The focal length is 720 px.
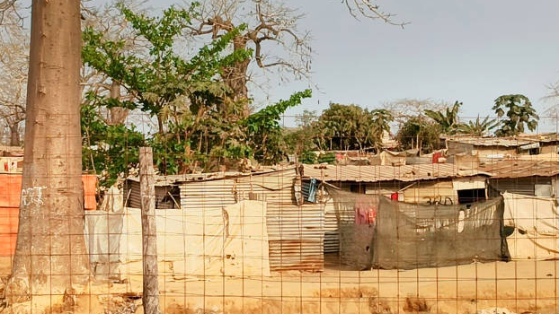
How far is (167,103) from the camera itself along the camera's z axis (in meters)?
17.2

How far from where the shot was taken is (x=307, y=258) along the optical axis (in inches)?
542

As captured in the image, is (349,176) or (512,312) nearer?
(512,312)

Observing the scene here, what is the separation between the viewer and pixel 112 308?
845cm

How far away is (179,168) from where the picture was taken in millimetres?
17402

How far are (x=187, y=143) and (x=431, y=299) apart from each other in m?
7.80

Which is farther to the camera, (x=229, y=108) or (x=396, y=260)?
(x=229, y=108)

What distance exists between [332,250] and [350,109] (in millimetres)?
22964

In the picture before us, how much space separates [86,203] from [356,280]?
20.5 feet

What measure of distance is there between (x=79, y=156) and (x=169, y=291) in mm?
2866

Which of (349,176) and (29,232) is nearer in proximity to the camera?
(29,232)

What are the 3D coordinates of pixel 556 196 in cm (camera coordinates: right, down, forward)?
(772, 109, 2009)

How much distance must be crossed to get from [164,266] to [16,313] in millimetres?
4437

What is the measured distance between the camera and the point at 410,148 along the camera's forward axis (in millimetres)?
38679

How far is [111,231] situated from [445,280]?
5508mm

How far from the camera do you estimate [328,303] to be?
1040 centimetres

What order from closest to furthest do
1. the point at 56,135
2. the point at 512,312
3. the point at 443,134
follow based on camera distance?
the point at 56,135 < the point at 512,312 < the point at 443,134

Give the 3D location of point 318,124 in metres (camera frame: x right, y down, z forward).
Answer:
(2.02, -1.69, 37.33)

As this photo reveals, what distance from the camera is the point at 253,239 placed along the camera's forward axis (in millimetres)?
13108

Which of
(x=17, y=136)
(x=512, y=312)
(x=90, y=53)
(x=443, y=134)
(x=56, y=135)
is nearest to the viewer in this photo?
(x=56, y=135)

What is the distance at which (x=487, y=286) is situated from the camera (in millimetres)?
11239

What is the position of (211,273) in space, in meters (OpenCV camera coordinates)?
(-1.18, 2.03, 12.67)

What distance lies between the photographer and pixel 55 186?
829cm
